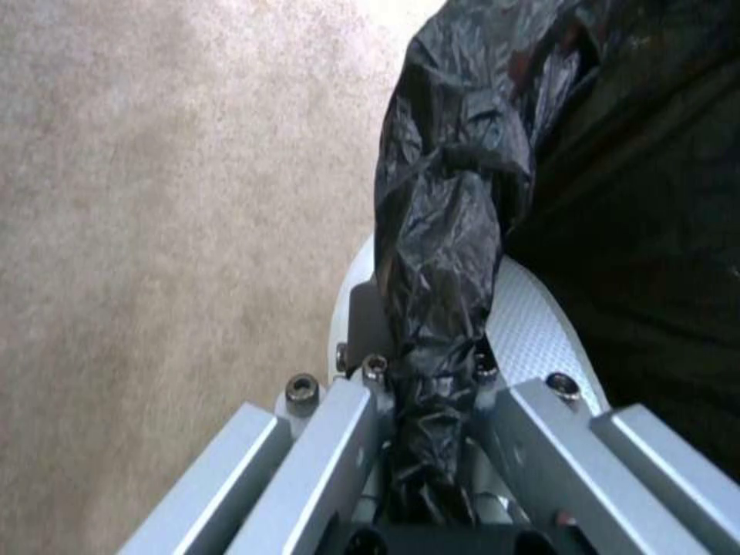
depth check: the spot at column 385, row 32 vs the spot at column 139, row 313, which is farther the spot at column 385, row 32
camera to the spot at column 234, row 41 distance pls 61.1 cm
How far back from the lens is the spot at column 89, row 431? 37.8 cm
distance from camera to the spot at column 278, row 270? 50.3 cm
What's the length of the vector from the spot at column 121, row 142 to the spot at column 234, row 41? 22.3 cm
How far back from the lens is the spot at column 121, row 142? 49.2 cm
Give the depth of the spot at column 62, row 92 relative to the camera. 48.9 cm
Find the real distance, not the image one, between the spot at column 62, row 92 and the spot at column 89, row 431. 34.0 cm
